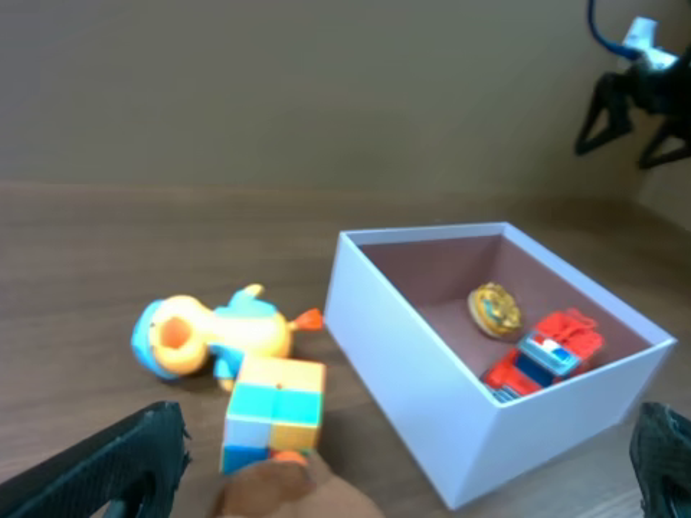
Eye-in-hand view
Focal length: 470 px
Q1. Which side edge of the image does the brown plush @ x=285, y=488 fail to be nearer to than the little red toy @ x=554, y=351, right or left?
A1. Right

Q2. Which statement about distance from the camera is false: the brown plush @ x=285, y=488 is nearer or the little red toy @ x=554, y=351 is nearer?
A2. The little red toy is nearer

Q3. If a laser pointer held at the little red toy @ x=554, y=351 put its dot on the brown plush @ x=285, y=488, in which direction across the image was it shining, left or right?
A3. Left

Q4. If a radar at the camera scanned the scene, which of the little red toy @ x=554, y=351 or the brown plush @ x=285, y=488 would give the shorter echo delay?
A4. The brown plush

